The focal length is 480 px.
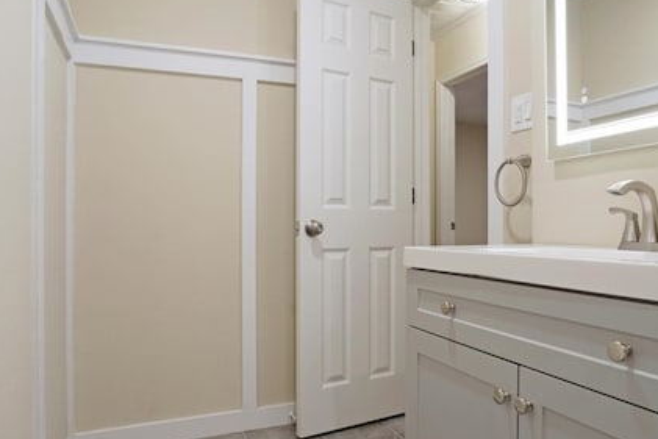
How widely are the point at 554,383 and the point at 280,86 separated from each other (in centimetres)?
185

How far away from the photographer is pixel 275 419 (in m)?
2.25

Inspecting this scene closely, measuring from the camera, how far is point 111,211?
2.05m

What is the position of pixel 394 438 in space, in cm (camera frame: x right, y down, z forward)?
(29, 97, 210)

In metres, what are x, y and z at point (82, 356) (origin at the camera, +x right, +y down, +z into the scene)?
(-1.01, 0.57, 1.99)

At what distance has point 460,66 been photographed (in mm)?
3229

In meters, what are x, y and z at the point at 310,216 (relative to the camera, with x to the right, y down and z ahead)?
(-0.08, -0.01, 2.14)

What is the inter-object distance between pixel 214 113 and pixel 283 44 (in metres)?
0.49

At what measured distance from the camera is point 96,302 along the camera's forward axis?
202cm

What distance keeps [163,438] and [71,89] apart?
1500 mm

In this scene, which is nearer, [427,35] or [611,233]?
[611,233]

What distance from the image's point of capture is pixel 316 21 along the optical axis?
2.17 m

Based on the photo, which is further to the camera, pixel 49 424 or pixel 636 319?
pixel 49 424

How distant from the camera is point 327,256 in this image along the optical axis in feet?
7.15

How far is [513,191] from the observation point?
1715mm

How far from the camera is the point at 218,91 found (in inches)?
87.5

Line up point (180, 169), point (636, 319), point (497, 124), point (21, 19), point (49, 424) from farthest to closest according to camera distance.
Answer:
point (180, 169) → point (497, 124) → point (49, 424) → point (21, 19) → point (636, 319)

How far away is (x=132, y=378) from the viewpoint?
2.05 m

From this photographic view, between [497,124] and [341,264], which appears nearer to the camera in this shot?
[497,124]

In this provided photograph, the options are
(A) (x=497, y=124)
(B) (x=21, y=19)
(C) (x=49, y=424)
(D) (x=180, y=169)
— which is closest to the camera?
(B) (x=21, y=19)

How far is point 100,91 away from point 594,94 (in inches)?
72.9

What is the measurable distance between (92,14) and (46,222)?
1.03m

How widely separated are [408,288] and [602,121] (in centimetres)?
75
